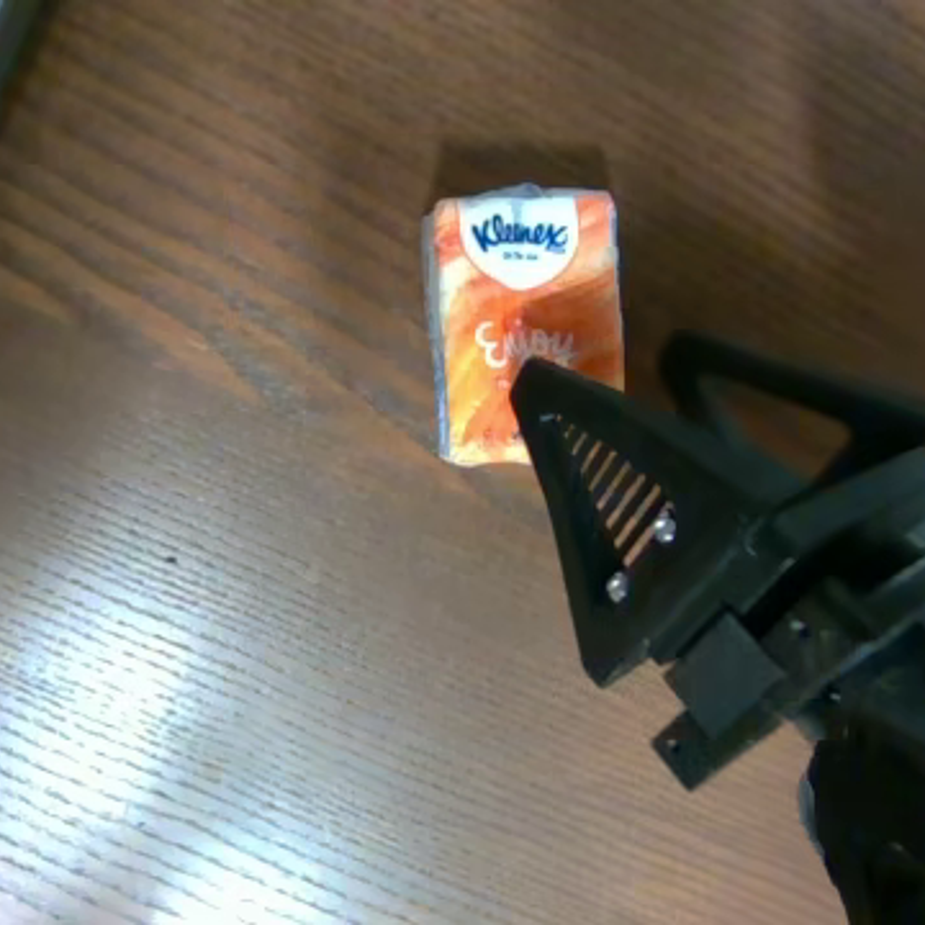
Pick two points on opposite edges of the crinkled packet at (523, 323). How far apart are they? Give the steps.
Real size ≈ 5.5 cm
Edge pixels: (430, 329), (620, 318)
Size in the image = sqrt((620 - 430)^2 + (329 - 318)^2) = 190 px
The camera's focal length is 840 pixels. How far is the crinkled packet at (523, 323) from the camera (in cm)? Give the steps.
Depth = focal length * real size / size in the image = 840 * 5.5 / 190 = 24.3 cm
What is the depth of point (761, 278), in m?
0.27
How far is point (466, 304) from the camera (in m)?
0.23
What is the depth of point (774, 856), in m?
0.29
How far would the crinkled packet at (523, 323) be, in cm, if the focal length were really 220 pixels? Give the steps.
Depth = focal length * real size / size in the image = 220 * 5.5 / 190 = 6.4 cm
